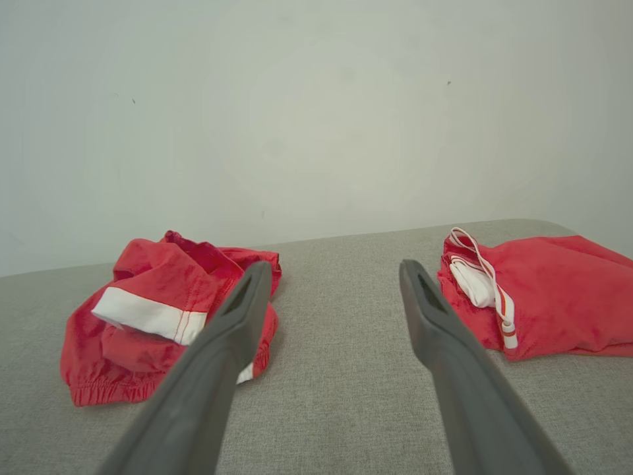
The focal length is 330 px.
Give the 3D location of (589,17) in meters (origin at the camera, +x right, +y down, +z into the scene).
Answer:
(0.471, -0.383, 0.520)

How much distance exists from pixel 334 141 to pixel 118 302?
1.623 ft

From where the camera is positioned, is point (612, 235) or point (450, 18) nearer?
point (450, 18)

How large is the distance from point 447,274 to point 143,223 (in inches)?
25.91

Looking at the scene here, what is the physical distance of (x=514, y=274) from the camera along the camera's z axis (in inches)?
11.03

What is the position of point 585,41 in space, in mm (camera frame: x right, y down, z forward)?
(475, -348, 533)

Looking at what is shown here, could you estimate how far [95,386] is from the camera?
25.6 centimetres

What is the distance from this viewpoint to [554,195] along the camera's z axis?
633mm

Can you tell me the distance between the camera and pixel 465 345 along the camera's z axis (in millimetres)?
71

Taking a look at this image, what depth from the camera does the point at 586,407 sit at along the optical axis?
19.0 centimetres

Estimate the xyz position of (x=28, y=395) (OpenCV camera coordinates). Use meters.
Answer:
(-0.254, 0.139, 0.285)

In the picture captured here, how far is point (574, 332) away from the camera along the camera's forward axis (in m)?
0.223

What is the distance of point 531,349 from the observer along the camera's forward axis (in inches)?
8.78

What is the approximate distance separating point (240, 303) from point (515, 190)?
2.314 ft

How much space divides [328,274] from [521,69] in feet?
1.723

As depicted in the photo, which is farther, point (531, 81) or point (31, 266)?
point (31, 266)

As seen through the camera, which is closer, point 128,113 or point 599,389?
point 599,389

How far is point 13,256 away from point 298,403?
2.945ft

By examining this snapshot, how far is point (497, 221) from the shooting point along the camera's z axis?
511 millimetres

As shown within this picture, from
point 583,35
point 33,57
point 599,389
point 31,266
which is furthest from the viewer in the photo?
point 31,266

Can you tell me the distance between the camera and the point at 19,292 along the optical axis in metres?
0.492

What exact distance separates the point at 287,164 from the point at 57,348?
46.6cm

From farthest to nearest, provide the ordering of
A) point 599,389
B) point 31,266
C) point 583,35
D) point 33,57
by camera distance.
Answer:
point 31,266 → point 33,57 → point 583,35 → point 599,389
